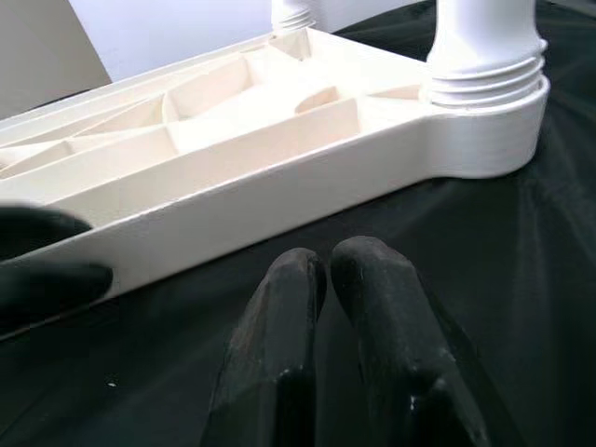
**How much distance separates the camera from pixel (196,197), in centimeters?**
15.0 cm.

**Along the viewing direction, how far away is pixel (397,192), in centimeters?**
17.9 cm.

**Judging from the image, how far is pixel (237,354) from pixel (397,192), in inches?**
5.3 in.

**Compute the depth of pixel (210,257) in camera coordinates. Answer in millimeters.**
170 mm.

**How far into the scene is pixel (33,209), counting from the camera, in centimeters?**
15.9 cm.

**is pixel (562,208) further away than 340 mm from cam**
Nope.

